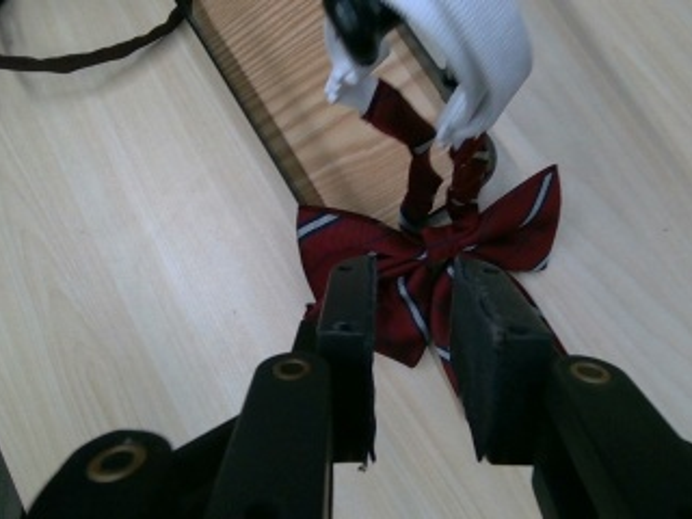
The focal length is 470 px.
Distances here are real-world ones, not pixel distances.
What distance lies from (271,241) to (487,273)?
0.630 feet

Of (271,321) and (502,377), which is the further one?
(271,321)

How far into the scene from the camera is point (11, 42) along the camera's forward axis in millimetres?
312

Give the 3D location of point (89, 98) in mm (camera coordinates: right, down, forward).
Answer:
(-159, -101, 299)

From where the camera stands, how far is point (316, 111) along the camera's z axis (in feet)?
0.87

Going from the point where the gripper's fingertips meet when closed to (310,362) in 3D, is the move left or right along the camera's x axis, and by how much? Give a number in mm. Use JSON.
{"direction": "left", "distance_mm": 19}

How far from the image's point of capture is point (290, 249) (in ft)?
0.89

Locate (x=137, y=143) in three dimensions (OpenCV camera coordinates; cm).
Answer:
(-12.6, -7.0, 29.1)

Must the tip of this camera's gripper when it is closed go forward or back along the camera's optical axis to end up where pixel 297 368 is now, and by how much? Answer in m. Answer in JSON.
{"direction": "back", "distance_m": 0.041}

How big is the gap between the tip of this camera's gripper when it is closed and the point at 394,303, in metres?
0.12

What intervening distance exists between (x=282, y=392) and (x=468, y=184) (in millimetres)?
178

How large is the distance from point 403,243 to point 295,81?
0.12 metres

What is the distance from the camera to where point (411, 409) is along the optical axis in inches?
9.89

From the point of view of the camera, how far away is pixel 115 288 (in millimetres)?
284

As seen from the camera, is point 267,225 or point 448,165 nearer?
point 448,165

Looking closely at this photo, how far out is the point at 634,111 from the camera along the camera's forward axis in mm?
248

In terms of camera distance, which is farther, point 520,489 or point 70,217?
point 70,217

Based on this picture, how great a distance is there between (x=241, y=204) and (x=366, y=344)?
0.22 meters

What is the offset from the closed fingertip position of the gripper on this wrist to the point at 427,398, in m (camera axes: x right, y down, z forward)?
(0.030, 0.068, 0.139)

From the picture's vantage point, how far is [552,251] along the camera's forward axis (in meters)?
0.25

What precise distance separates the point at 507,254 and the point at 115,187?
231 mm

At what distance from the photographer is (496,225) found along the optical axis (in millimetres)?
219

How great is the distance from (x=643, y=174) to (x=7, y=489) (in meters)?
0.47

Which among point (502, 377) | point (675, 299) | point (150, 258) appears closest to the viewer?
point (502, 377)

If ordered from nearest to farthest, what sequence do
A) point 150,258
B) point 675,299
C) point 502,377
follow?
point 502,377
point 675,299
point 150,258

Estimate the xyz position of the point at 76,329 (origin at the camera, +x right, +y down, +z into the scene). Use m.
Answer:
(-0.159, 0.042, 0.285)

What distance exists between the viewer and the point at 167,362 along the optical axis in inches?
10.81
